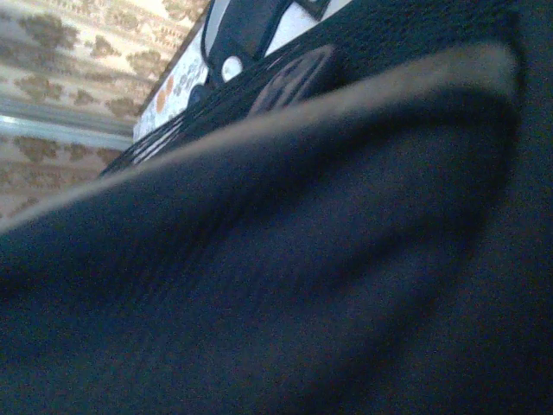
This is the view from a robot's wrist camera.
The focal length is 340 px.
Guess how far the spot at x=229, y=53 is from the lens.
Approximately 21.2 cm.

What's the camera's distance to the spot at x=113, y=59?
It's 53.1 cm away.

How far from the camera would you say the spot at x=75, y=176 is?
Around 65.7 cm.

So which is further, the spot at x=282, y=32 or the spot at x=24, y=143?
Looks like the spot at x=24, y=143.

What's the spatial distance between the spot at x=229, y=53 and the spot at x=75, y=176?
My estimate is 57.9 cm.

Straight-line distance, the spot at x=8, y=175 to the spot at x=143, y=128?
About 24.5 cm.

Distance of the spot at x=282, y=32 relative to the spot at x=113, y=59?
I get 47.1 cm.

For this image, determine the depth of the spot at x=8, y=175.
Approximately 58.9 cm.

